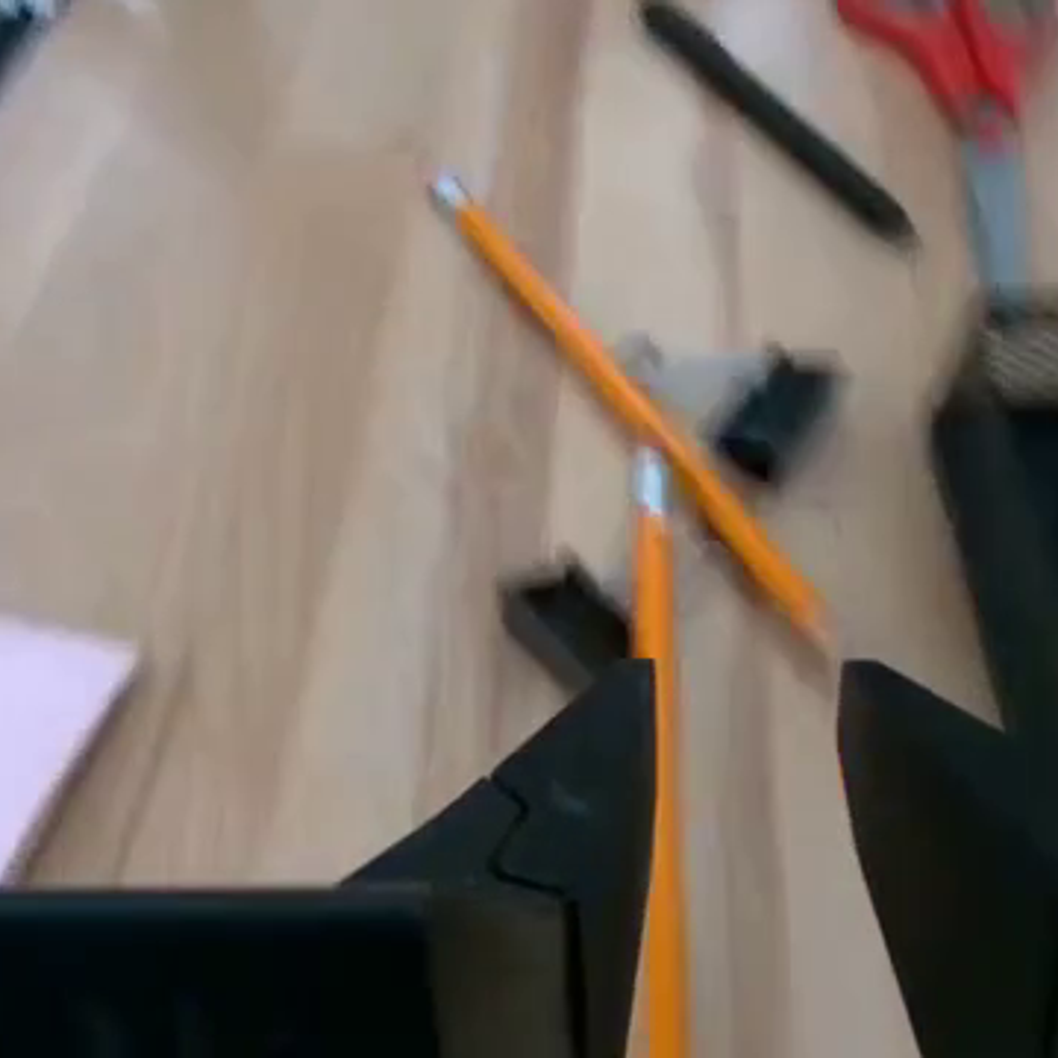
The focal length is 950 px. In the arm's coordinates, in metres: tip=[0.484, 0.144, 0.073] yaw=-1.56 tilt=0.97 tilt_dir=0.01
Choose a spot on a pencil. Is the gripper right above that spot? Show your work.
Pencil: at (724, 512)
Going straight down, the gripper lands at: (718, 872)
Gap right in the picture ~ 0.004 m
Gap up in the picture ~ 0.073 m
Picture right, in the arm's axes = (cos(yaw), sin(yaw)) = (cos(-1.56), sin(-1.56)) = (0.011, -1.000)
Picture up, in the arm's axes = (-sin(yaw), cos(yaw)) = (1.000, 0.011)
Move = gap right * picture right + gap up * picture up = 0.004 * (0.011, -1.000) + 0.073 * (1.000, 0.011) = (0.073, -0.003) m
Target = tip + move = (0.484, 0.144) + (0.073, -0.003) = (0.557, 0.141) m
Length of the move = sqrt(0.073**2 + (-0.003)**2) = 0.073 m
Lined up (within 0.02 m)? 0.073 >= 0.02, so no
